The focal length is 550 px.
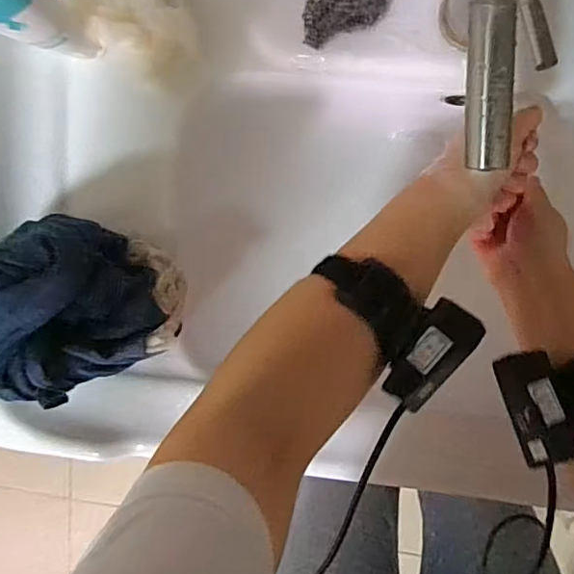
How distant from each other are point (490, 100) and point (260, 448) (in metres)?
0.247

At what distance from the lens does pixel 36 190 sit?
0.524 m

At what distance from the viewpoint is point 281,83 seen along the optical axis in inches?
20.46

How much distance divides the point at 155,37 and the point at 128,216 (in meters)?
0.159

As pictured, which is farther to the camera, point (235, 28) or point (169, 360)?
point (169, 360)

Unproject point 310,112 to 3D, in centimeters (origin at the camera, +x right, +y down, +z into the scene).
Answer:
(2.7, -17.8, 54.7)

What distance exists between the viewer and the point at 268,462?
1.061 feet

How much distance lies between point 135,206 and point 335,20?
24.4 cm

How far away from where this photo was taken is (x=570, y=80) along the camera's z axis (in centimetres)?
41.2

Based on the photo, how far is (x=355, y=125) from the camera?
0.564m

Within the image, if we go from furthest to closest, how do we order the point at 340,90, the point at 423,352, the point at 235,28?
the point at 340,90, the point at 235,28, the point at 423,352

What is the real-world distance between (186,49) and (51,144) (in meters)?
0.153

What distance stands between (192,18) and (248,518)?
386 millimetres

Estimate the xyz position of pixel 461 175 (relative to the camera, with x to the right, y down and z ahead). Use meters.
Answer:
(0.121, -0.077, 0.362)

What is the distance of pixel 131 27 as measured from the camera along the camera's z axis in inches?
18.26

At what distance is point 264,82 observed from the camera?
512 mm

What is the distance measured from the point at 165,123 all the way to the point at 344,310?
0.270 meters

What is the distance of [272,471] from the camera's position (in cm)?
32.5

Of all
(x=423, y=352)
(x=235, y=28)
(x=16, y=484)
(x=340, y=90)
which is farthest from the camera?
(x=16, y=484)

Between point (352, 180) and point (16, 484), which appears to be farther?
point (16, 484)

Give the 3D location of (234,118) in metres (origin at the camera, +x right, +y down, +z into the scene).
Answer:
(-0.046, -0.160, 0.519)

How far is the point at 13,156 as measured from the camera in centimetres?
50.7

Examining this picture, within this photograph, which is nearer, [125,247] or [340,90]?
[125,247]
